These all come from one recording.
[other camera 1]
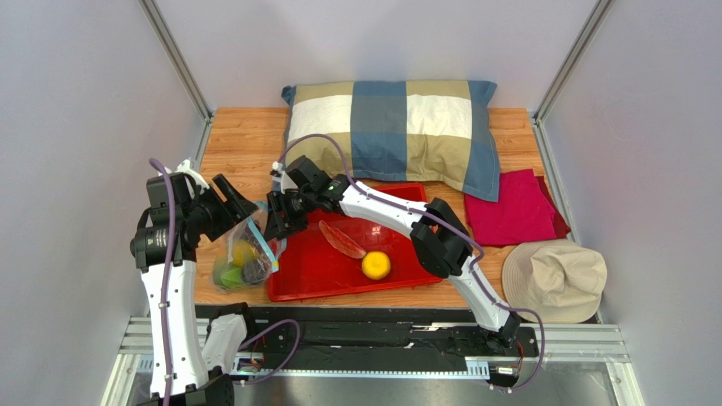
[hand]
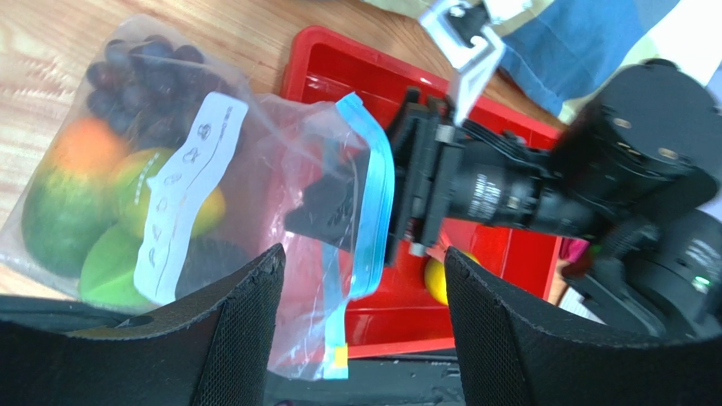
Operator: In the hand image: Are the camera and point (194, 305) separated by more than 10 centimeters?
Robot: No.
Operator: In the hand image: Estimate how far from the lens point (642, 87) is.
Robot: About 16.4 centimeters.
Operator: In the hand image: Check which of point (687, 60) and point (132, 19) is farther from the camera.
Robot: Point (687, 60).
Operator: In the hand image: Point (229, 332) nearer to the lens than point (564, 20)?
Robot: Yes.
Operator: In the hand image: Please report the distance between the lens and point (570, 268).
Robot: About 23.5 centimeters.
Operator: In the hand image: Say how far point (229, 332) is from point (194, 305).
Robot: About 1.0 centimeters.
